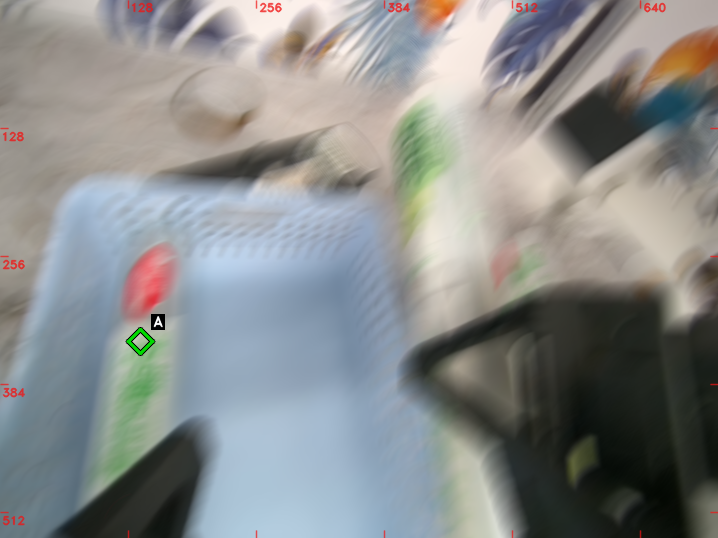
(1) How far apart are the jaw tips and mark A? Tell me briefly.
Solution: 215 mm from the fingertips.
